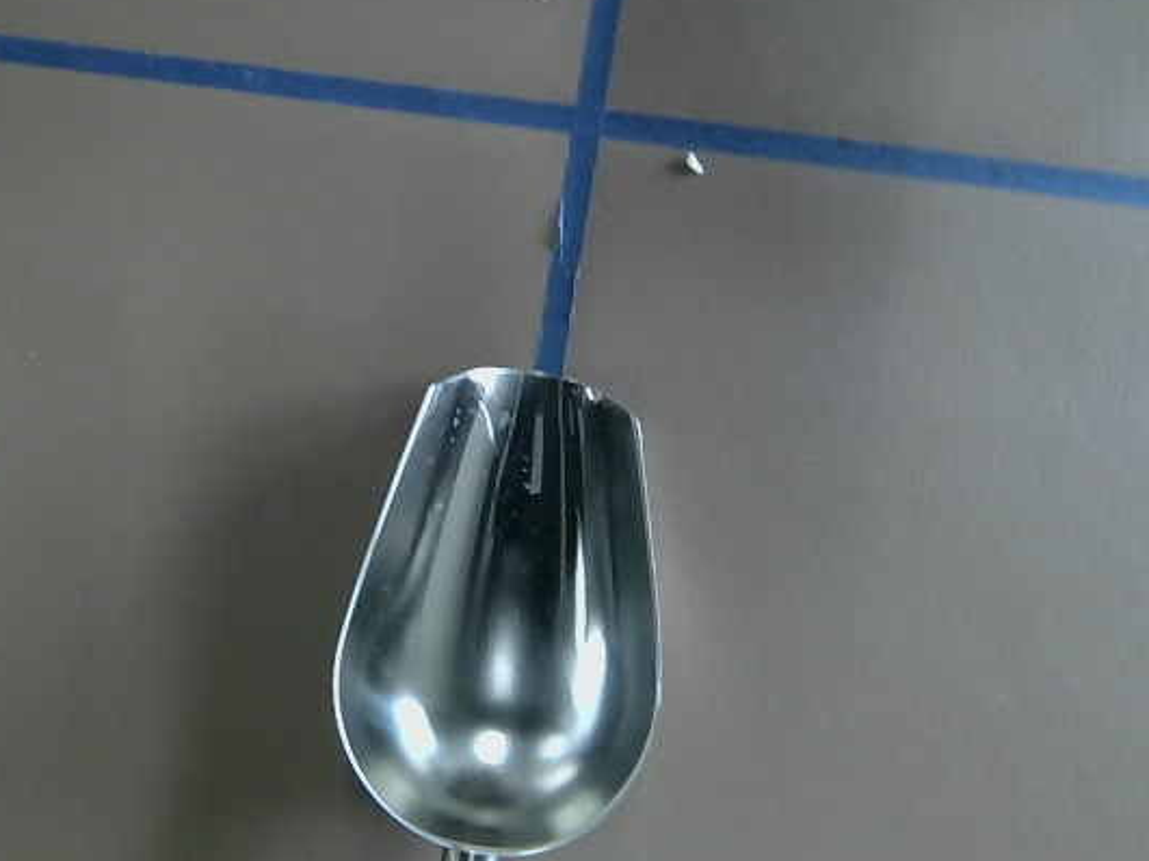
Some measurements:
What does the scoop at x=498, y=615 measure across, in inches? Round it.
4 in, roughly.
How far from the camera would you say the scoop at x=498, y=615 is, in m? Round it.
Depth: 0.31 m.
